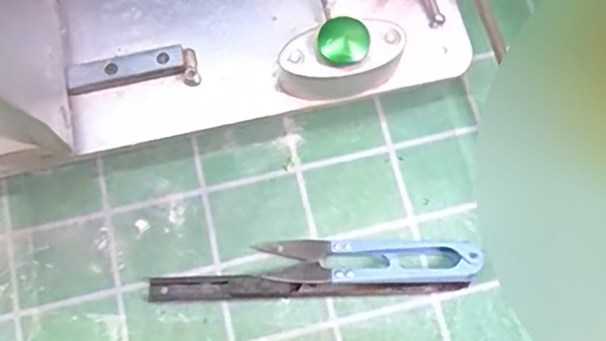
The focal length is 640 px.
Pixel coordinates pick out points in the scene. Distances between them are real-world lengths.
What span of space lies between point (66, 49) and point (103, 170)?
61 millimetres

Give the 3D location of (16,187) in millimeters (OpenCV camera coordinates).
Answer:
(-141, 8, 315)

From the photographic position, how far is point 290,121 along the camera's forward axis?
0.327m

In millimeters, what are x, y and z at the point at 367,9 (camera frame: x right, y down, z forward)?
(33, -82, 326)

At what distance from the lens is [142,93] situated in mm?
308

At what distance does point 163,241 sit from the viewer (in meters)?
0.308

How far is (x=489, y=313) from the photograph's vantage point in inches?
11.70

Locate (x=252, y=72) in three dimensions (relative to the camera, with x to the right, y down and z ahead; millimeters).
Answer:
(-25, -47, 311)

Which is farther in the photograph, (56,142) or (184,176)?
(184,176)

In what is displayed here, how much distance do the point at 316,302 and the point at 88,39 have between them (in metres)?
0.171

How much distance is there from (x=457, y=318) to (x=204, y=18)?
0.190m

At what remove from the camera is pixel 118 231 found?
31.1cm

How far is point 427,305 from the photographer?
29.8 cm

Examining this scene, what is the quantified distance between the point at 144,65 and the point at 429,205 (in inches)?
6.06

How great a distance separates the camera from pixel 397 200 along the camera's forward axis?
31.5 cm

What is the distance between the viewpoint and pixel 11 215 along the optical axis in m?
0.312

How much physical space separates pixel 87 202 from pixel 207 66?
0.293 feet

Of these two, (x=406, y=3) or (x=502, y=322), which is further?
(x=406, y=3)

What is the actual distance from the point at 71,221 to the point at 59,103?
6.1 cm

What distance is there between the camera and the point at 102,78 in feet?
1.001
